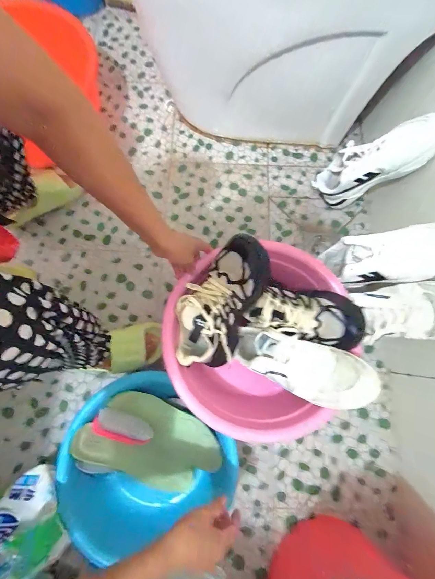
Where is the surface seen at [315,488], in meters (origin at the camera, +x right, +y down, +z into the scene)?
(0.223, 0.453, 0.577)

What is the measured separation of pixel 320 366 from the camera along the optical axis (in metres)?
0.46

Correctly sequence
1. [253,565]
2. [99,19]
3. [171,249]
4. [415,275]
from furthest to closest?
[99,19]
[253,565]
[415,275]
[171,249]

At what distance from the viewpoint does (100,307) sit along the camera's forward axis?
664 mm

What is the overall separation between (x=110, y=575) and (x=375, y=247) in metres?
0.67

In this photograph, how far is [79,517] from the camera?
1.623ft

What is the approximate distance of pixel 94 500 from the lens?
525 mm

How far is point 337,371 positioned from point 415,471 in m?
0.37

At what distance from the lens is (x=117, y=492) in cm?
55.1

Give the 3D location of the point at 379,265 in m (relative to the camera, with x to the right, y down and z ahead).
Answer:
(0.338, -0.051, 0.528)

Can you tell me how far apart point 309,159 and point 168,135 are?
0.45 meters

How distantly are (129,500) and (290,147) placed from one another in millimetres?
1034

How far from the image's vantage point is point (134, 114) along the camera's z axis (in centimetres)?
82.1

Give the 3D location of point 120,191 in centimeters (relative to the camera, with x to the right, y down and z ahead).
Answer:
(-13.8, -13.9, 36.0)

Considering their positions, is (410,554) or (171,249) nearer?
(171,249)

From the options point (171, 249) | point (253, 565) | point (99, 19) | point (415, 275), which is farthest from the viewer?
point (99, 19)

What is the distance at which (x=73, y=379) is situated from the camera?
62.3 centimetres

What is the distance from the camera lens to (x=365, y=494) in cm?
57.4

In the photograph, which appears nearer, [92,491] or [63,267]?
[92,491]

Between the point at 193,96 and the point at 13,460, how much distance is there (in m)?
1.12

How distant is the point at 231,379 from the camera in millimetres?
639

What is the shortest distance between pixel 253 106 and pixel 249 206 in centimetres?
29.5

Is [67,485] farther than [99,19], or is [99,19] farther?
[99,19]
